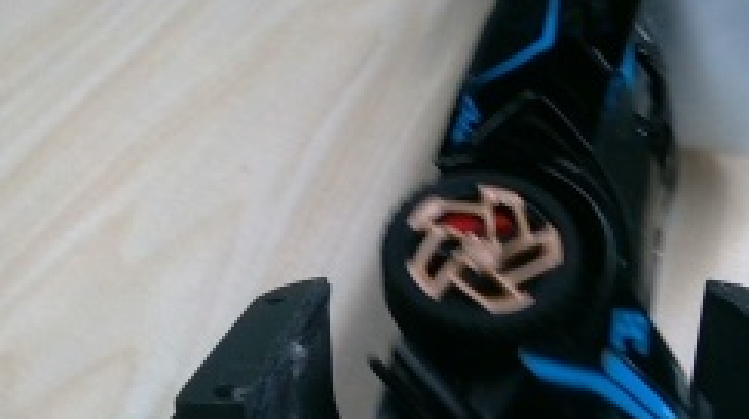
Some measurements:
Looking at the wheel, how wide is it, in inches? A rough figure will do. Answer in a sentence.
For the wheel, the width is 1 inch.
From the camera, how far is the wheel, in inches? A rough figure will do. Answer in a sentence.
The photo places the wheel at a depth of 3 inches.
